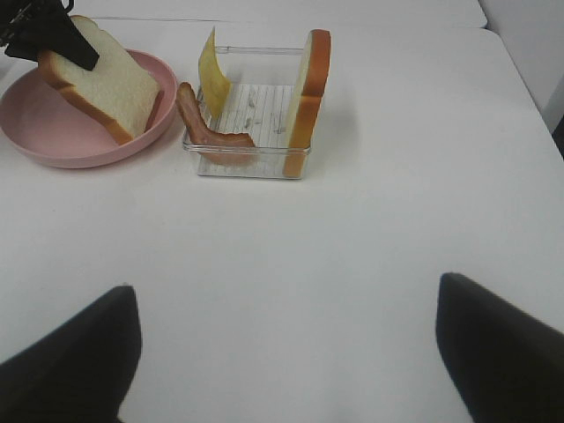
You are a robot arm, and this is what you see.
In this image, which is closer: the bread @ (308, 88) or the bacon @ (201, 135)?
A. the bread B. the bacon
A. the bread

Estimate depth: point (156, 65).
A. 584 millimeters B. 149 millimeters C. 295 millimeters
A. 584 millimeters

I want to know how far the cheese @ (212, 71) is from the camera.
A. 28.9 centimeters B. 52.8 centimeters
B. 52.8 centimeters

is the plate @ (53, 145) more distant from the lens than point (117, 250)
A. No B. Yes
B. Yes

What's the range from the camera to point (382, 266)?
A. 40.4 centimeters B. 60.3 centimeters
A. 40.4 centimeters

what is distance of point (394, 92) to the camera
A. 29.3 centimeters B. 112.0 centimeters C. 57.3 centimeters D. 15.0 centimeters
C. 57.3 centimeters

